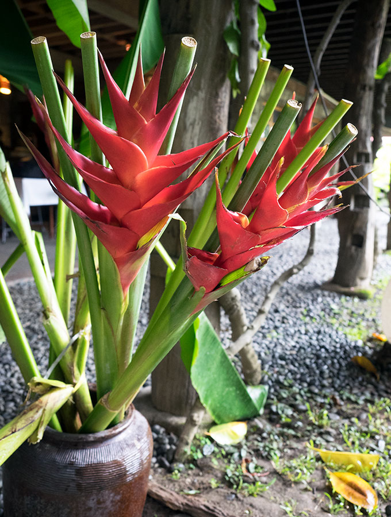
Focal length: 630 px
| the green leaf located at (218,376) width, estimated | 0.10 m. |
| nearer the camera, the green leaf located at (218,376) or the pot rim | The pot rim. |
